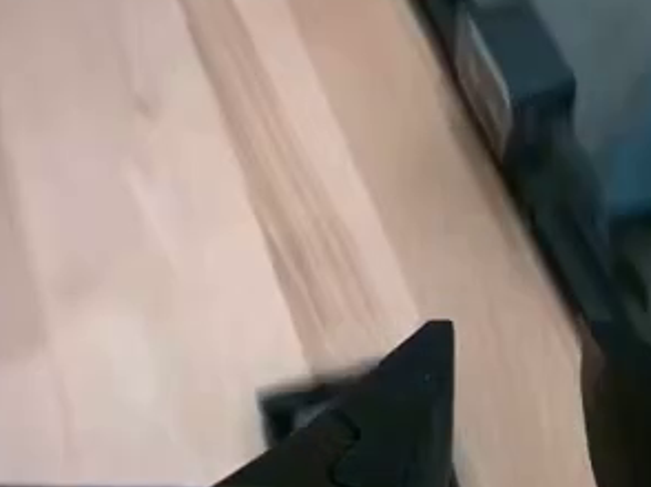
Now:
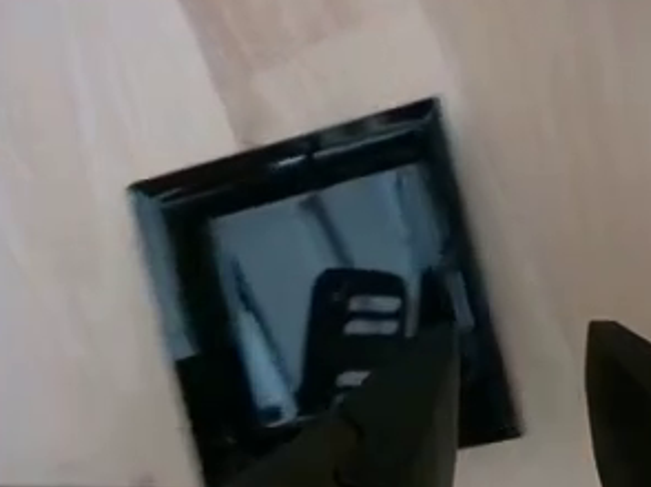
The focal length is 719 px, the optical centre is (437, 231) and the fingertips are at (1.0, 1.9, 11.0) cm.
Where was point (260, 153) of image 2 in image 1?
[321, 375]
